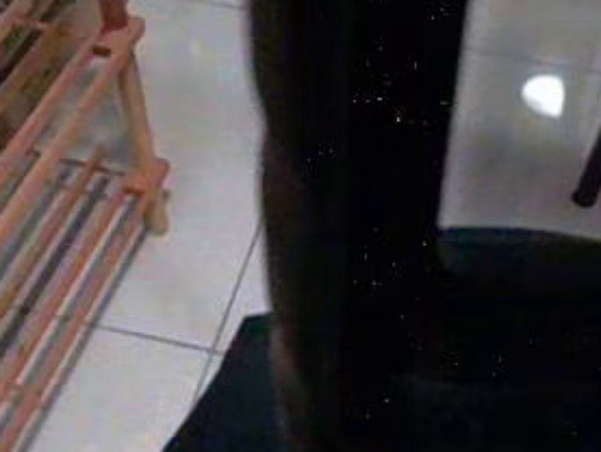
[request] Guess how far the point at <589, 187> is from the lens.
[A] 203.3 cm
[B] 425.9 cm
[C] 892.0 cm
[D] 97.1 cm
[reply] D
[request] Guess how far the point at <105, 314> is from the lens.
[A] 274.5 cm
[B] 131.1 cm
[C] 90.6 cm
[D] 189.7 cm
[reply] C
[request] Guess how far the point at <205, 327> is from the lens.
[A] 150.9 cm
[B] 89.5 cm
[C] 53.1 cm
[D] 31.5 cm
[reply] B
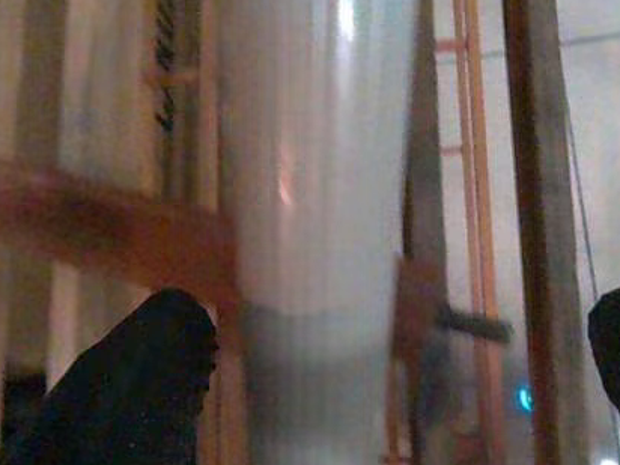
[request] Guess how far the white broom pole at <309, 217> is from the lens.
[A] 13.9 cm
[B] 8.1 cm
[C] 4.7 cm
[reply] B
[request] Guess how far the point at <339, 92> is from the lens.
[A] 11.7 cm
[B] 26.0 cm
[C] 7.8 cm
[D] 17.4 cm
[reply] C
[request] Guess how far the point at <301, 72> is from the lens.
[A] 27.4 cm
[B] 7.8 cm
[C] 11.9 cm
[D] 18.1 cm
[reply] B
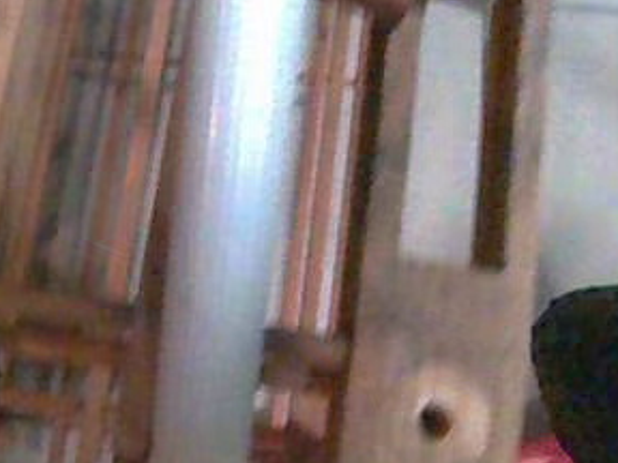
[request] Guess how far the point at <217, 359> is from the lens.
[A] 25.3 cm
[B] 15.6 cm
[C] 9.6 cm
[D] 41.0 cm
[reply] B
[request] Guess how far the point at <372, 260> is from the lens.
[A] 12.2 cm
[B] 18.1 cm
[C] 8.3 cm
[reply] B
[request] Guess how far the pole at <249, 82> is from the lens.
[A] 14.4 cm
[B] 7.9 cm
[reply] A
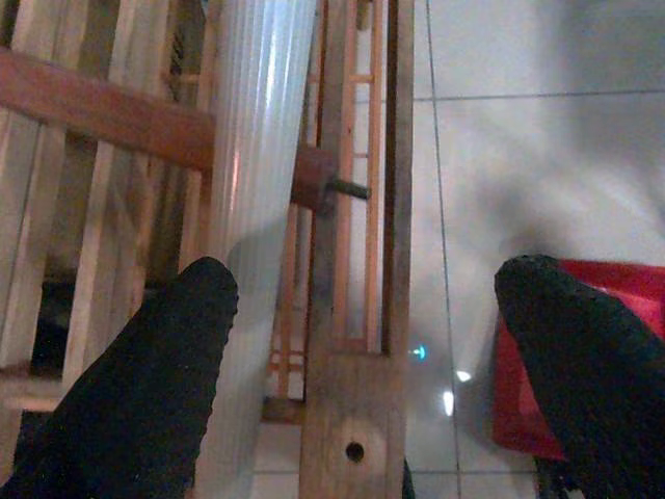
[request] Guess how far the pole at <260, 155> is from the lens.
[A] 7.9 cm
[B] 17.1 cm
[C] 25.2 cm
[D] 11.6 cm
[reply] D
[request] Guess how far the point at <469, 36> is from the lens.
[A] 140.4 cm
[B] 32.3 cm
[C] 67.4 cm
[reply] C
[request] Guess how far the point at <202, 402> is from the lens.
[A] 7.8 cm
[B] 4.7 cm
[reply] A
